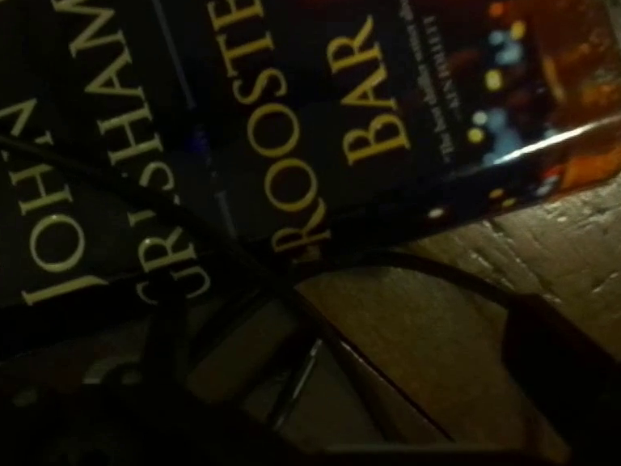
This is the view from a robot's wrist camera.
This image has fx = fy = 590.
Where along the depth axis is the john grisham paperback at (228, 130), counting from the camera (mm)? 150
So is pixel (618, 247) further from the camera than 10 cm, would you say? Yes.
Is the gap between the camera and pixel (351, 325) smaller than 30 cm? Yes.
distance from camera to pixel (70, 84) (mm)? 145
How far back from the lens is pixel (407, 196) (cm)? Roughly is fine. 16
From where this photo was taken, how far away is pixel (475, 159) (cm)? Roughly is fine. 15
